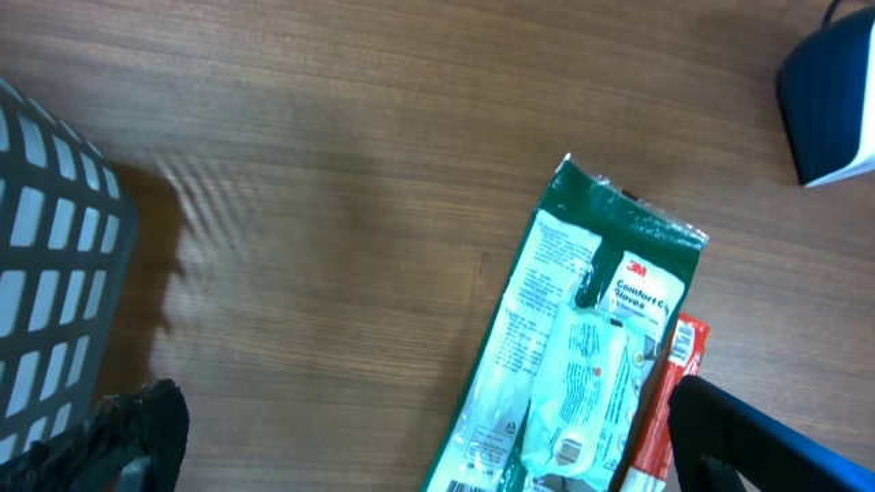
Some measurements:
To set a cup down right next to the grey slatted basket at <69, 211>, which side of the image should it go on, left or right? left
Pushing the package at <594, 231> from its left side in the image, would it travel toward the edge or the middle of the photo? the edge
